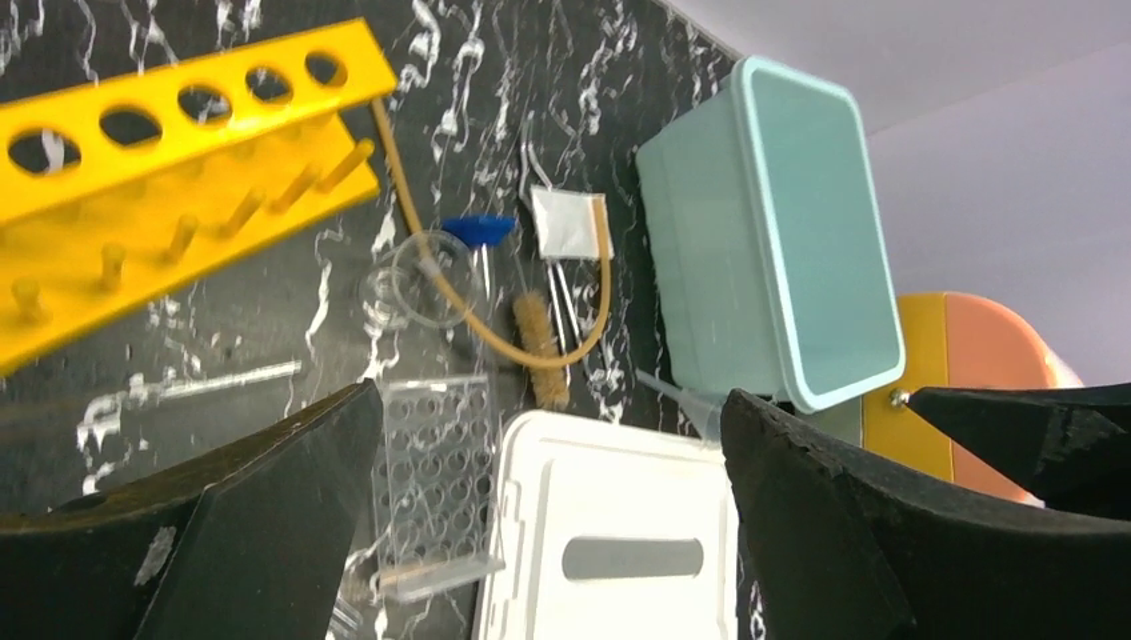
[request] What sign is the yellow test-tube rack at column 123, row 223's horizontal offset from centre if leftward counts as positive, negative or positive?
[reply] positive
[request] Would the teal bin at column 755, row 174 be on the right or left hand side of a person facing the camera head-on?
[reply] left
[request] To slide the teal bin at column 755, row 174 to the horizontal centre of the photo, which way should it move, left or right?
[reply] left
